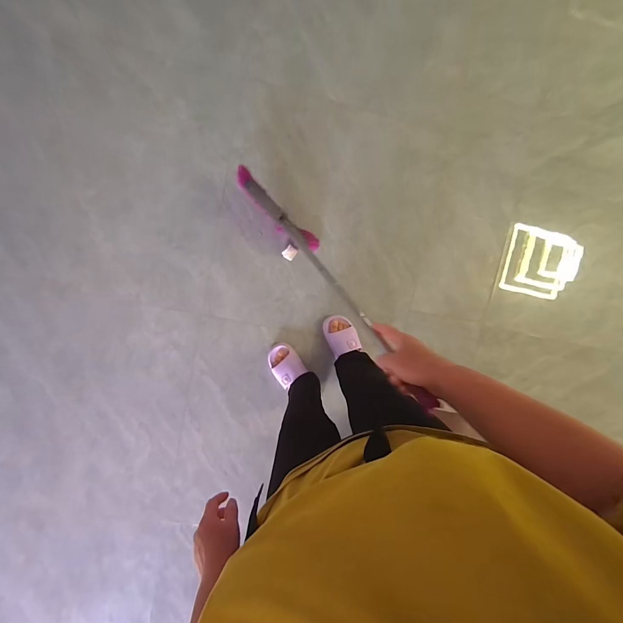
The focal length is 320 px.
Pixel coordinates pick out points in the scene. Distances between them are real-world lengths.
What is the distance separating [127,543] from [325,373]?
0.958 meters

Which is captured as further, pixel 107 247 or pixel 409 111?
pixel 409 111

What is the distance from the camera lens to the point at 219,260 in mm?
1034

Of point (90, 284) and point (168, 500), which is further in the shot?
point (168, 500)

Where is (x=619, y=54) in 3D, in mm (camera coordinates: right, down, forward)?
(1095, -913, 1136)

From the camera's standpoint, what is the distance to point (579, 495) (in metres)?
0.251

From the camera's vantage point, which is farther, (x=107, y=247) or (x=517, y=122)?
(x=517, y=122)

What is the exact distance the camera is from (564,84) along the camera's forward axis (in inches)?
44.66

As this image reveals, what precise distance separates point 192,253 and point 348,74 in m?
0.796

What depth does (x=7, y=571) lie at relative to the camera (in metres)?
1.121

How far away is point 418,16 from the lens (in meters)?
1.074

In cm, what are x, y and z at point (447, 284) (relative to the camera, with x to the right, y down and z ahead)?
(50.5, -10.2, 118.5)

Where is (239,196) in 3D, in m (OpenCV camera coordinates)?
(-0.239, -0.380, 1.061)

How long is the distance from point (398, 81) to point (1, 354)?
1.606m

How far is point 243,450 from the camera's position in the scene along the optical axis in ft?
3.733

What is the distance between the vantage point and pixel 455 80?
110.6 centimetres

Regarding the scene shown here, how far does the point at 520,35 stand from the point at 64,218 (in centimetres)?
164.9

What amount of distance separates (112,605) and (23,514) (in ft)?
1.583

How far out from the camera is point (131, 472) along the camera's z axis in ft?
3.611

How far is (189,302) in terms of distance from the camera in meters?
1.062

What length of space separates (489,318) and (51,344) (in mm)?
1508
